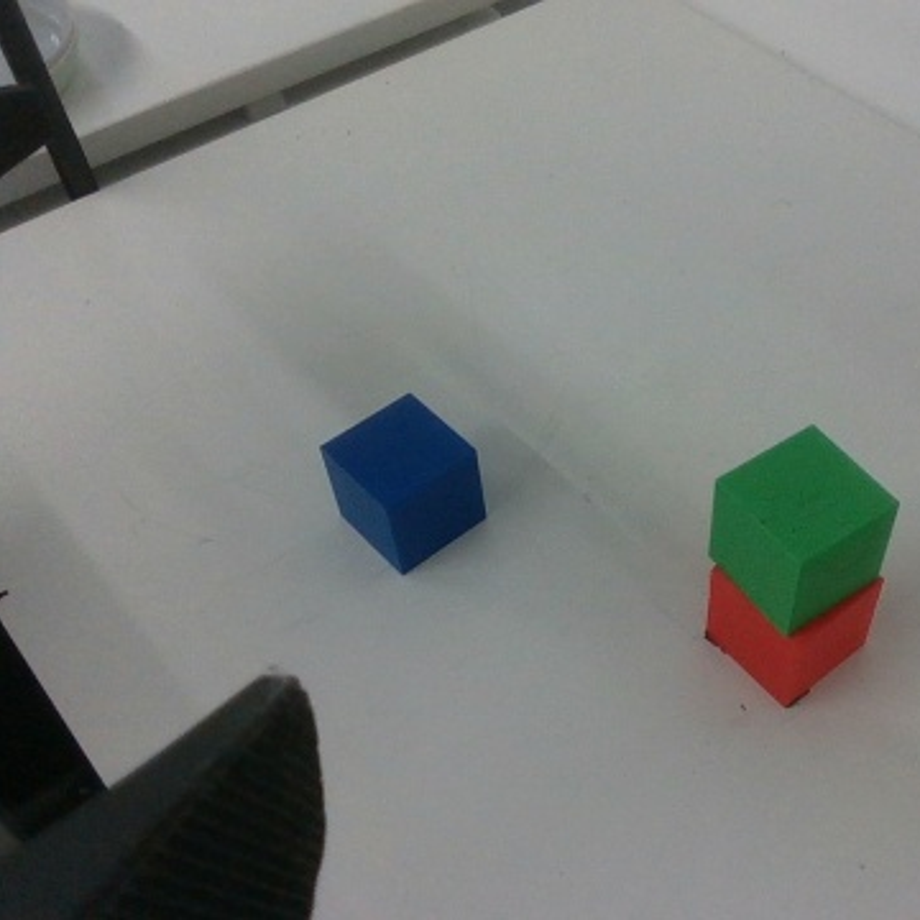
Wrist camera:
**Question:** Does the TCP fall short of the red cube at (796, 660) after 70 cm along its heading? (Y/N)
**Answer:** N

**Question:** Looking at the image, is the red cube at (796, 660) situated on the gripper's left or right?
**Answer:** right

